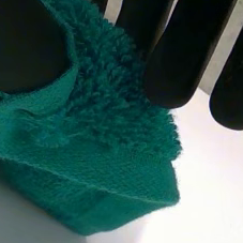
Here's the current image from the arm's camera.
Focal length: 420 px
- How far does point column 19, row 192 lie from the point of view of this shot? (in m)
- 0.239 metres.
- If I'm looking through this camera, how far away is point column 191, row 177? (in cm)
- 39.0 centimetres.
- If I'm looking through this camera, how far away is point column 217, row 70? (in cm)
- 65.9 centimetres.
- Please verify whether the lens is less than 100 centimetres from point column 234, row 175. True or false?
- True.
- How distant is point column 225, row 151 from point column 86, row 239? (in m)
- 0.298 metres.
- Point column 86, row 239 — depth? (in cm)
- 24.3 centimetres.
